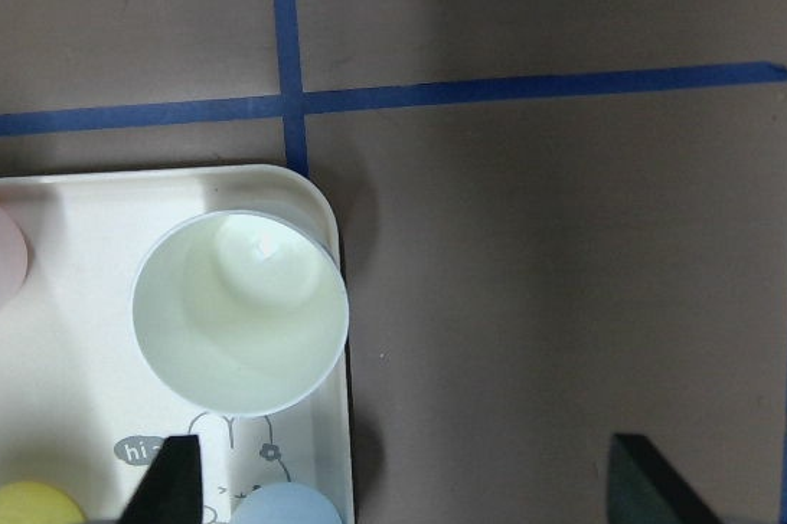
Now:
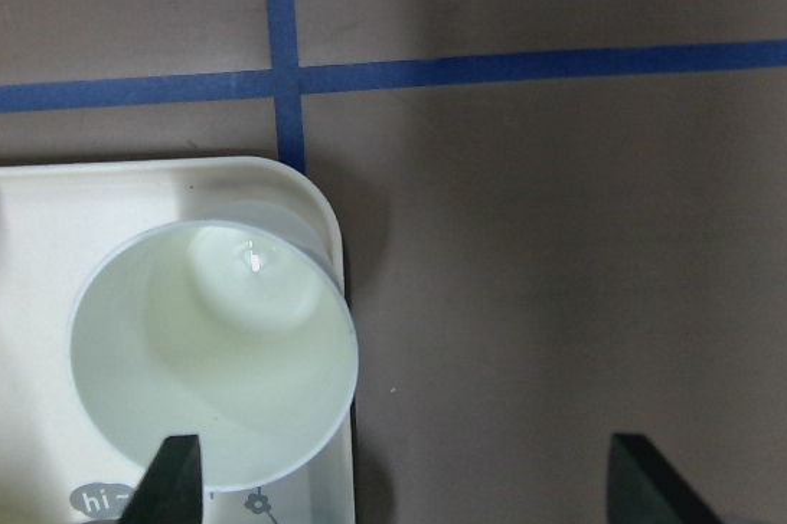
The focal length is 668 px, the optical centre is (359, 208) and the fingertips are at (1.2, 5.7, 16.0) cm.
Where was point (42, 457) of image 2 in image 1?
[91, 415]
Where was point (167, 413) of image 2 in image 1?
[200, 365]
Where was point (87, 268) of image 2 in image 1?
[131, 256]
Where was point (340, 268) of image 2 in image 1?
[337, 254]
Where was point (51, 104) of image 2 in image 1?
[103, 124]
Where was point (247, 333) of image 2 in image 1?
[261, 307]
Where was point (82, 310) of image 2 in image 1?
[135, 281]
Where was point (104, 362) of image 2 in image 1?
[151, 323]
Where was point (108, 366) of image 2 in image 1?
[154, 326]
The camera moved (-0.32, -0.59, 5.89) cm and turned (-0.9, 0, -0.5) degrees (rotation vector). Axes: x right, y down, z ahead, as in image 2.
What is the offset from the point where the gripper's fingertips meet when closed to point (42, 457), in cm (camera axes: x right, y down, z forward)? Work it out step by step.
Match in image 1: (91, 415)
Lens distortion: small
With the camera's turn undone = (91, 415) rotated by (0.9, 0, 0.5) degrees = (91, 401)
Disparity in y = 401 - 457 = -56 px
Pixels from centre = 401 - 208 = 193 px
Depth = (focal length * move down - pixels from centre * move ahead) / disparity = (668 * (-0.59) - 193 * 5.89) / (-56) = (-394.12 - 1136.77) / (-56) = -1530.89 / (-56) = 27.3 cm
Right of the camera = (x - centre x) * depth / focal length = (42 - 359) * 27.3 / 668 = -13.0 cm
Down from the camera = (y - centre y) * depth / focal length = (457 - 208) * 27.3 / 668 = 10.2 cm
From the fingertips = (right, down, depth) - fingertips = (-13.0, 10.2, 27.3) - (1.2, 5.7, 16.0) = (-14.2, 4.5, 11.3) cm
Would closing now pinch that exact spot? no
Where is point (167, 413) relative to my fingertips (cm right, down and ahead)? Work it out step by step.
Match in image 1: (200, 365)
Lens distortion: small
With the camera's turn undone = (200, 365) rotated by (0.9, 0, 0.5) degrees = (199, 353)
Disparity in y = 353 - 413 = -60 px
Pixels from centre = 353 - 208 = 145 px
Depth = (focal length * move down - pixels from centre * move ahead) / disparity = (668 * (-0.59) - 145 * 5.89) / (-60) = (-394.12 - 854.05) / (-60) = -1248.17 / (-60) = 20.8 cm
Right of the camera = (x - centre x) * depth / focal length = (167 - 359) * 20.8 / 668 = -6.0 cm
Down from the camera = (y - centre y) * depth / focal length = (413 - 208) * 20.8 / 668 = 6.4 cm
From the fingertips = (right, down, depth) - fingertips = (-6.0, 6.4, 20.8) - (1.2, 5.7, 16.0) = (-7.2, 0.7, 4.8) cm
Would closing now pinch that exact spot? no
